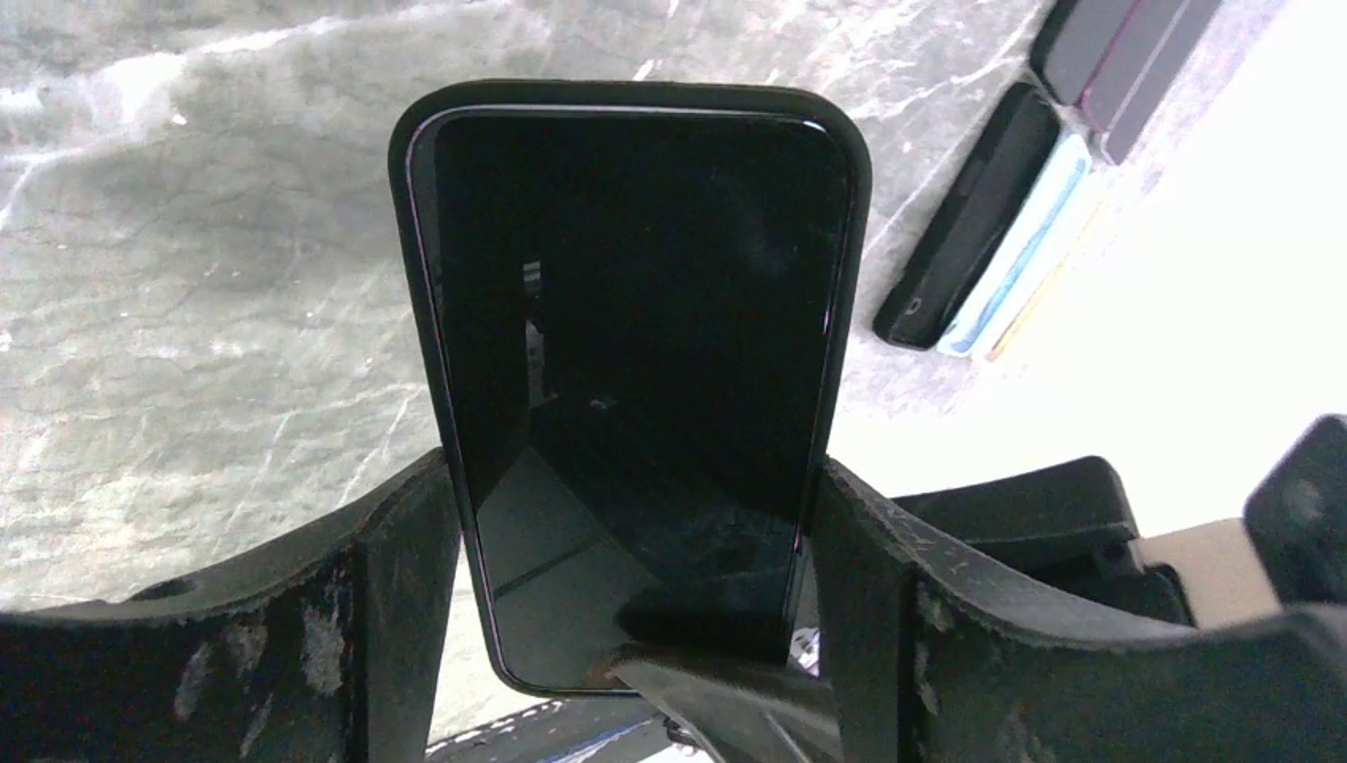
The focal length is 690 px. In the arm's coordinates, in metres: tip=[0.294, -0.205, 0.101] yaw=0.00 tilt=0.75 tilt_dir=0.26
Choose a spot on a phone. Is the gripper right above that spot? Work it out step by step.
Phone: pixel (632, 213)
Where the gripper would land: (643, 466)
Gap right in the picture ≈ -0.002 m
Gap up in the picture ≈ 0.060 m
Picture right, in the arm's axes = (cos(yaw), sin(yaw)) = (cos(0.00), sin(0.00)) = (1.000, 0.000)
Picture up, in the arm's axes = (-sin(yaw), cos(yaw)) = (0.000, 1.000)
Move = gap right × picture right + gap up × picture up = -0.002 × (1.000, 0.000) + 0.060 × (0.000, 1.000) = (-0.002, 0.060) m
New position = tip + move = (0.294, -0.205) + (-0.002, 0.060) = (0.292, -0.145) m
Length of the move = √((-0.002)² + 0.060²) = 0.060 m
Lined up (within 0.02 m)? 0.060 ≥ 0.02, so no
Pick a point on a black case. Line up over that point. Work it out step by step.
Black case: pixel (984, 199)
Where the gripper would land: (643, 466)
Gap right in the picture ≈ 0.303 m
Gap up in the picture ≈ -0.058 m, after correcting for the viewing angle (in raw pixels, the point is above the landing spot)
Picture right, in the arm's axes = (cos(yaw), sin(yaw)) = (cos(0.00), sin(0.00)) = (1.000, 0.000)
Picture up, in the arm's axes = (-sin(yaw), cos(yaw)) = (0.000, 1.000)
Move = gap right × picture right + gap up × picture up = 0.303 × (1.000, 0.000) + (-0.058) × (0.000, 1.000) = (0.303, -0.058) m
New position = tip + move = (0.294, -0.205) + (0.303, -0.058) = (0.597, -0.263) m
Length of the move = √(0.303² + (-0.058)²) = 0.309 m
Already lined up (within 0.02 m)? 0.309 ≥ 0.02, so no
